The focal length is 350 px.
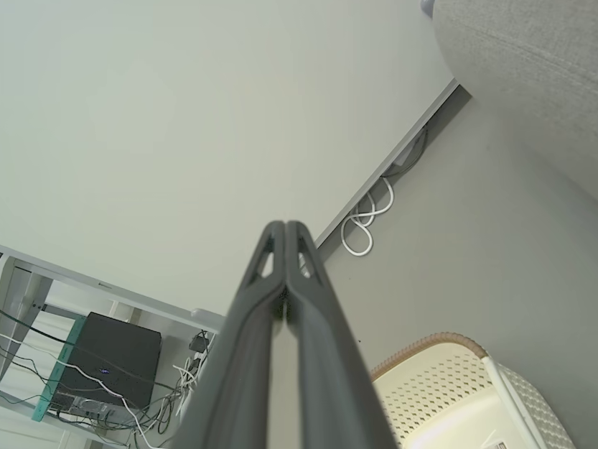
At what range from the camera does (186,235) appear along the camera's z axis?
2.888 feet

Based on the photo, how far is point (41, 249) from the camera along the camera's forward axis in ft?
2.791

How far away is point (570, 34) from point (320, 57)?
20.44 inches

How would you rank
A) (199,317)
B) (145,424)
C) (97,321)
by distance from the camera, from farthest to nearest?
(97,321)
(145,424)
(199,317)

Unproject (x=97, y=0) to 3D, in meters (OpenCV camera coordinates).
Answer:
(-0.345, -0.385, 0.565)

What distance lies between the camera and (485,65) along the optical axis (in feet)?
1.025

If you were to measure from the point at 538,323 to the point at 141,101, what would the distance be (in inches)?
30.31

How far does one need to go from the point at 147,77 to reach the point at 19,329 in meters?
1.081

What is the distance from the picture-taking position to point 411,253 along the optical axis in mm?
745

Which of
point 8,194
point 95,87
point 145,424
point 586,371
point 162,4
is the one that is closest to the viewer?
point 586,371

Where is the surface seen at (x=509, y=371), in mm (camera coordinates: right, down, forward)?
(233, 163, 394)

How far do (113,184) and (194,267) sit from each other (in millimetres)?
305

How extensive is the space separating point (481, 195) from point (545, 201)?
11.9 cm

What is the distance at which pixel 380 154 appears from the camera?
0.815 m

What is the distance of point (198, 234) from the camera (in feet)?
2.895

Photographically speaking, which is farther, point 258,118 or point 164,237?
point 164,237

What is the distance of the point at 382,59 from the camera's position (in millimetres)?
691

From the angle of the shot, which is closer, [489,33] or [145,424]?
[489,33]

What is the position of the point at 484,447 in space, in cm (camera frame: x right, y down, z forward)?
(24.8, 29.8, 47.3)

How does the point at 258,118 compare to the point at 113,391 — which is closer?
the point at 258,118

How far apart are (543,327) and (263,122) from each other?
0.597m

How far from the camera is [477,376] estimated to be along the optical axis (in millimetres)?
470

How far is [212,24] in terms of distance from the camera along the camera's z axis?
24.05 inches
